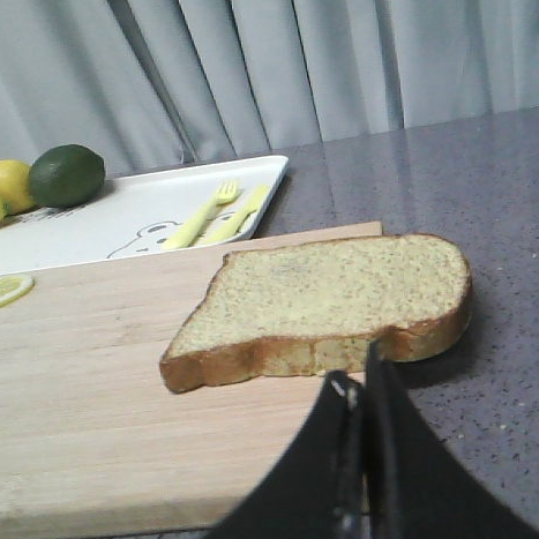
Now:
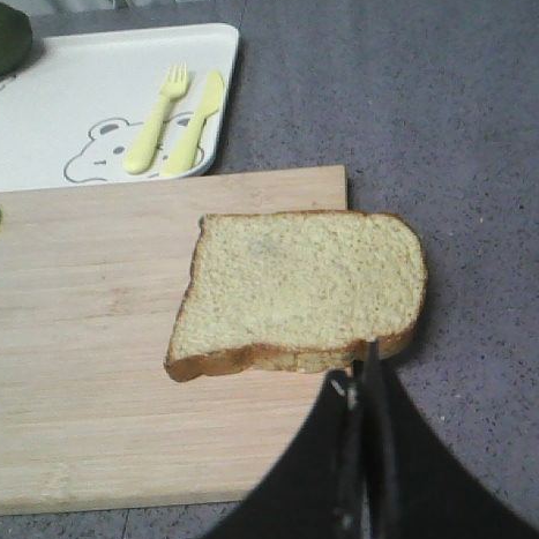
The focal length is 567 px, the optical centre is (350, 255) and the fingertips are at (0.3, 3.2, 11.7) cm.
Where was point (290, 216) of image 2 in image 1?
[318, 244]
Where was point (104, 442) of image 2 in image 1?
[74, 454]
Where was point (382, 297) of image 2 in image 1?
[417, 292]
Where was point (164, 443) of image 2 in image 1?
[145, 451]
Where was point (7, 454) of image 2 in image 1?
out of view
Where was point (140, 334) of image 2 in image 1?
[144, 357]
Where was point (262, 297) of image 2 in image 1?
[280, 302]
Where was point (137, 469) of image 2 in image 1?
[107, 477]
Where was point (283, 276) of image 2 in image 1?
[305, 285]
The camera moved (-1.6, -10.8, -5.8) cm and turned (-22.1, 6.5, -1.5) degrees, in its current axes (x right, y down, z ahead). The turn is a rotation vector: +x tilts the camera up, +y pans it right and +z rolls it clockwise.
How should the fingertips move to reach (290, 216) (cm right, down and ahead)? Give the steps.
Match in image 1: (318, 244)
Lens distortion: small
With the camera's turn undone = (318, 244) rotated by (22.1, -6.5, 1.5) degrees = (250, 8)
Shift in y = 8 − 216 = -208 px
Pixels from centre = 8 − 255 = -247 px
Depth = (focal length × move down − pixels from centre × move ahead) / shift = (567 × (-10.8) − (-247) × (-5.8)) / (-208) = (-6123.6 − 1432.6) / (-208) = -7556.2 / (-208) = 36.3 cm
Right of the camera = (x − centre x) × depth / focal length = (290 − 350) × 36.3 / 567 = -3.8 cm
Down from the camera = (y − centre y) × depth / focal length = (216 − 255) × 36.3 / 567 = -2.5 cm
Offset = (right, down, depth) − fingertips = (-3.8, -2.5, 36.3) − (0.3, 3.2, 11.7) = (-4.1, -5.7, 24.6) cm
Would closing now pinch that exact spot? no
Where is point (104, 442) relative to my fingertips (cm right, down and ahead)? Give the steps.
Match in image 1: (74, 454)
Lens distortion: small
With the camera's turn undone = (74, 454) rotated by (22.1, -6.5, 1.5) degrees = (5, 224)
Shift in y = 224 − 442 = -218 px
Pixels from centre = 224 − 255 = -31 px
Depth = (focal length × move down − pixels from centre × move ahead) / shift = (567 × (-10.8) − (-31) × (-5.8)) / (-218) = (-6123.6 − 179.8) / (-218) = -6303.4 / (-218) = 28.9 cm
Right of the camera ≈ -12.4 cm
Down from the camera ≈ 9.4 cm
Offset = (right, down, depth) − fingertips = (-12.4, 9.4, 28.9) − (0.3, 3.2, 11.7) = (-12.7, 6.2, 17.2) cm
Would closing now pinch that exact spot? no
